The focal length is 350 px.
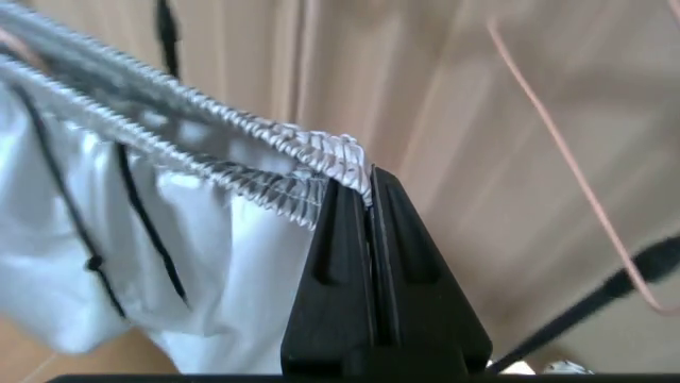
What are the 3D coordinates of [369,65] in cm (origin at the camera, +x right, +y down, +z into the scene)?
(5.9, -23.6, 63.8)

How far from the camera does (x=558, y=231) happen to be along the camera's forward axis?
2.414 ft

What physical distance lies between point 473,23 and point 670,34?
24.9cm

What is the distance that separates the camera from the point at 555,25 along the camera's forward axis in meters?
0.489

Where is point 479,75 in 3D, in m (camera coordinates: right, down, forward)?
(0.241, -0.199, 0.579)

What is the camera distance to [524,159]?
25.63 inches

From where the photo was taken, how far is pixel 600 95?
1.729ft

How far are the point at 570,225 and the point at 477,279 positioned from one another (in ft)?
0.980

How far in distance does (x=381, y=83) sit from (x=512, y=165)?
303mm

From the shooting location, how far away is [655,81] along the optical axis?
487mm

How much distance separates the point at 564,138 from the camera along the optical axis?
59.3 cm

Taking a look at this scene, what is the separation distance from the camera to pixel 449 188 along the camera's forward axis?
2.524 feet

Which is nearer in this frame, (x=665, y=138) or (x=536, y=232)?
(x=665, y=138)

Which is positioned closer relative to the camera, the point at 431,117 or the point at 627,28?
the point at 627,28

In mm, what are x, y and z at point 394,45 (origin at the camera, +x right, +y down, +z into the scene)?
(99, -255, 595)

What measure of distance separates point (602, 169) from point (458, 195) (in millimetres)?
267

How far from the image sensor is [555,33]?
0.496 metres

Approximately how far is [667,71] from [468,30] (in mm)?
279

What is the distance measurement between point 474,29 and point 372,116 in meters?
0.249

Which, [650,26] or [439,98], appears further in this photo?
[439,98]

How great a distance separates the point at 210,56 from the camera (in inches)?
28.93
